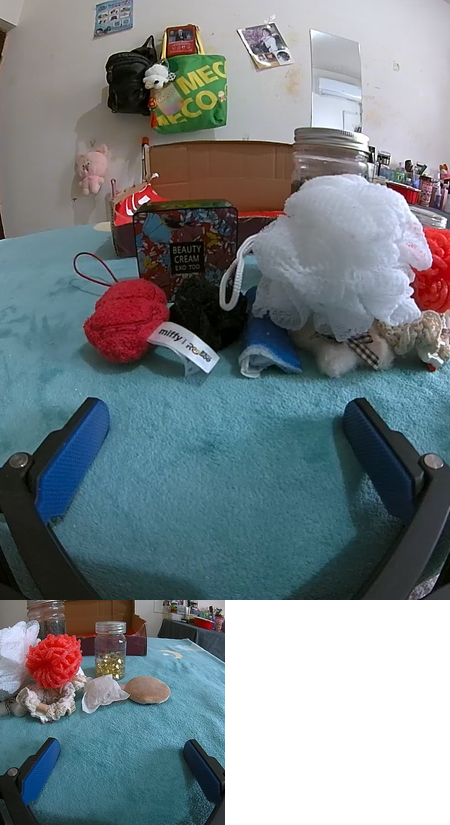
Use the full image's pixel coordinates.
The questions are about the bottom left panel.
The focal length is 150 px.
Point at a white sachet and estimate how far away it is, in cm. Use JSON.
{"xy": [101, 693], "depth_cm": 15.3}
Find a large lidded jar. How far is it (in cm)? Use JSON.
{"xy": [47, 613], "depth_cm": 15.8}
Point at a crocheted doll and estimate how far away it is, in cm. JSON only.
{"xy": [49, 700], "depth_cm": 14.2}
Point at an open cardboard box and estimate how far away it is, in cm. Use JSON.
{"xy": [102, 615], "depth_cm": 47.4}
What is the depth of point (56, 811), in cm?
6.5
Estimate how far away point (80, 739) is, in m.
0.116
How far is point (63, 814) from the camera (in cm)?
6.4
